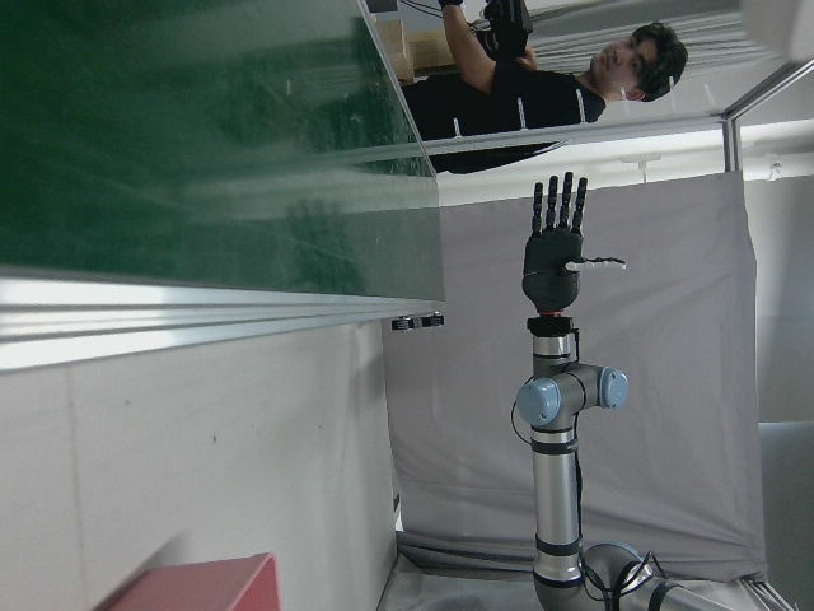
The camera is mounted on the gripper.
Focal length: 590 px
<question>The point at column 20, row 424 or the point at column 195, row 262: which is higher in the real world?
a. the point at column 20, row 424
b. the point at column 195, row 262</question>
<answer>b</answer>
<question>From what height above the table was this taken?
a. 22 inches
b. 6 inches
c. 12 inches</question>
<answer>c</answer>
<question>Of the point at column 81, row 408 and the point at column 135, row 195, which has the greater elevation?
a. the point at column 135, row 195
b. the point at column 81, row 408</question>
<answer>a</answer>
